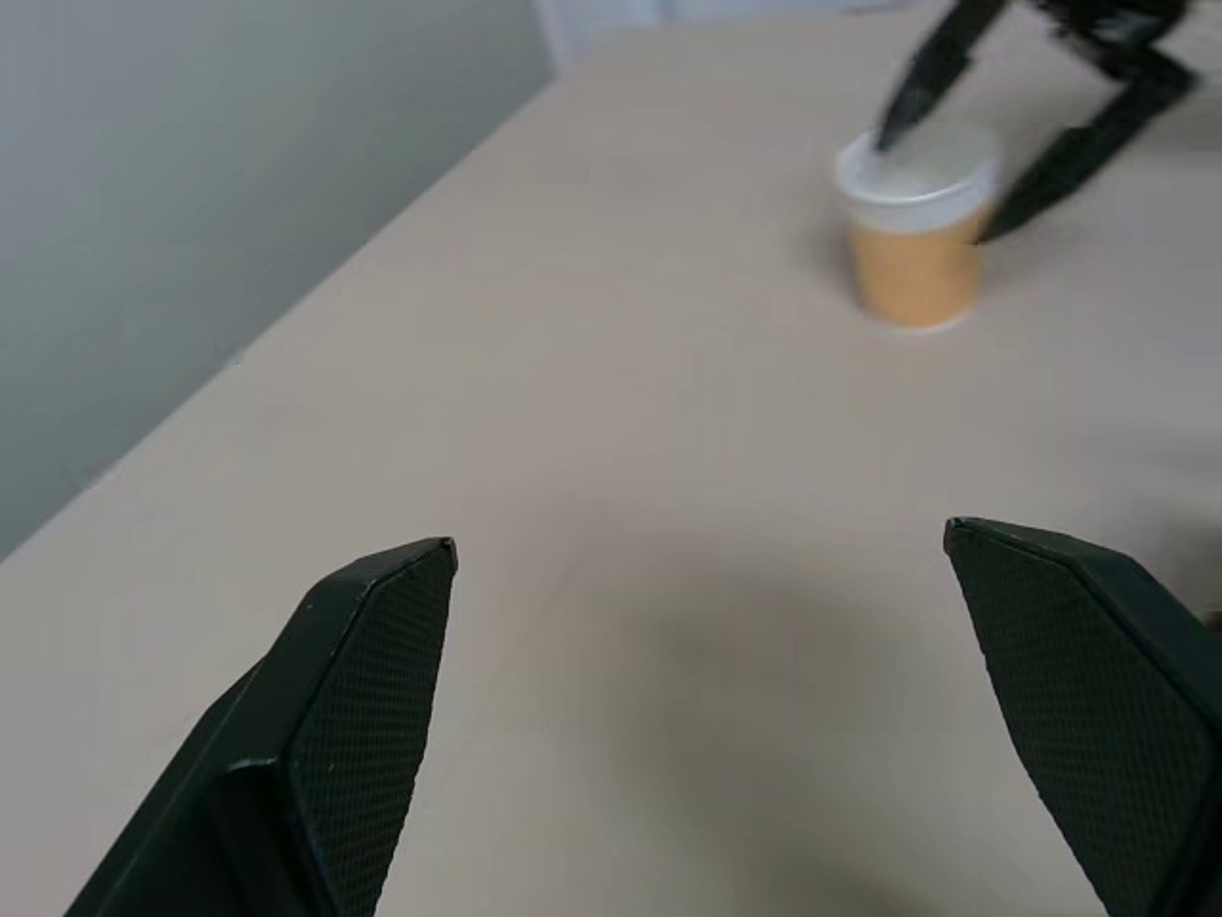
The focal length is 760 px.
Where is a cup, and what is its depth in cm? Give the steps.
Location: (919, 199)
Opposite edges: (850, 225), (982, 225)
Apparent span = 982 - 850 = 132 px
True span ≈ 5.8 cm
Depth = focal length * true span / apparent span = 760 * 5.8 / 132 = 33.4 cm
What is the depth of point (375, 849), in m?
0.07
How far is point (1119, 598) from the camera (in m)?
0.07
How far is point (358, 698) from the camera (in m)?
0.07
